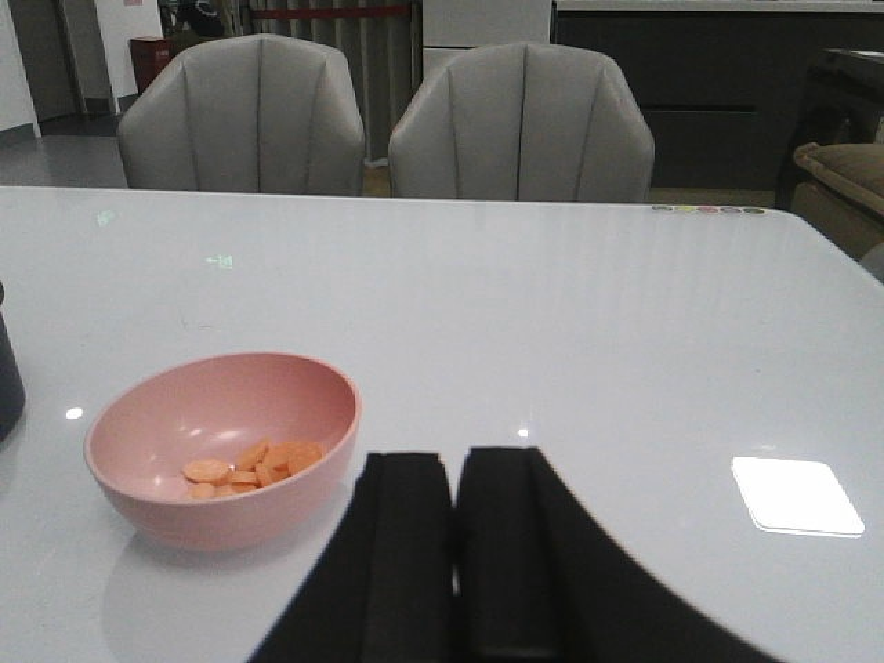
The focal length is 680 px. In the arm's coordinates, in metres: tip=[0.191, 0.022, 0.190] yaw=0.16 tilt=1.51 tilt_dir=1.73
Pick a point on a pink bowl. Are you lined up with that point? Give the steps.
Pink bowl: pixel (213, 406)
Spot straight below the gripper: (455, 502)
Error right in the image ≈ -0.145 m
Error up in the image ≈ 0.253 m
Image right, in the arm's axes = (cos(yaw), sin(yaw)) = (cos(0.16), sin(0.16)) = (0.987, 0.159)
Image up, in the arm's axes = (-sin(yaw), cos(yaw)) = (-0.159, 0.987)
Move = error right × image right + error up × image up = -0.145 × (0.987, 0.159) + 0.253 × (-0.159, 0.987) = (-0.183, 0.227) m
Goal = tip + move = (0.191, 0.022) + (-0.183, 0.227) = (0.008, 0.249) m
Distance to move = √((-0.183)² + 0.227²) = 0.292 m
Lined up (within 0.02 m)? 0.292 ≥ 0.02, so no
